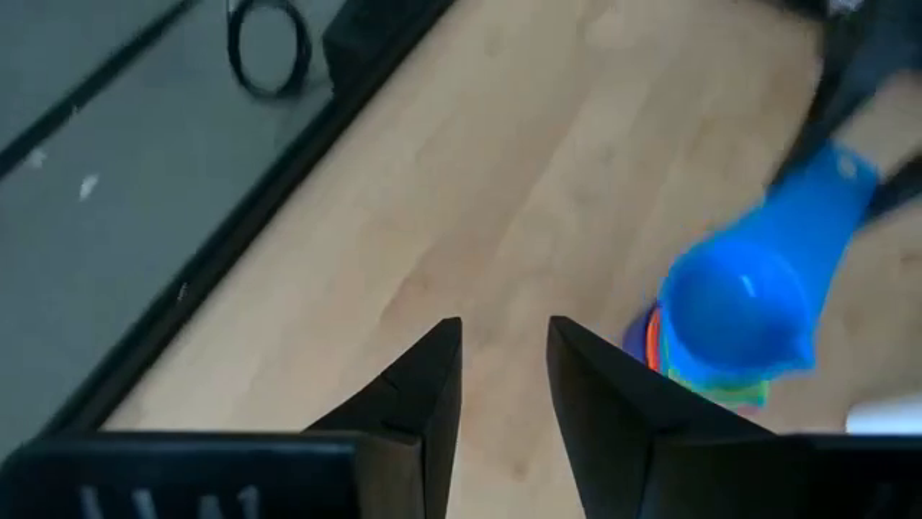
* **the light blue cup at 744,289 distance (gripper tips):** 146 millimetres
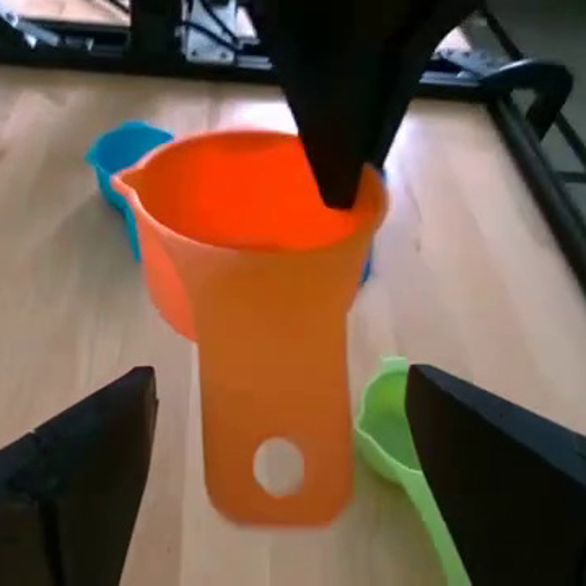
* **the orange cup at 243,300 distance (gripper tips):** 21 millimetres
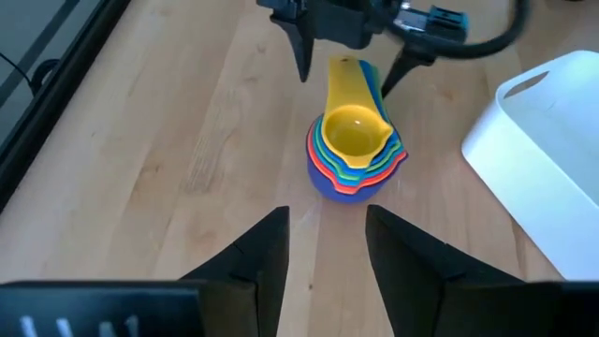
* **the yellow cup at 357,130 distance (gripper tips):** 164 millimetres
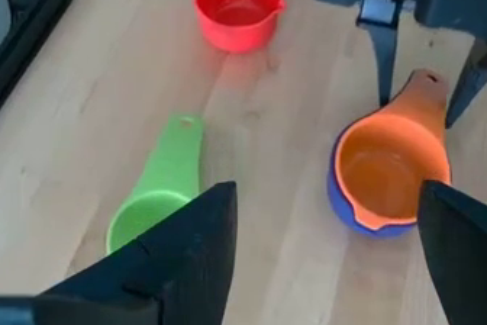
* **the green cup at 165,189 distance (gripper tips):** 243 millimetres
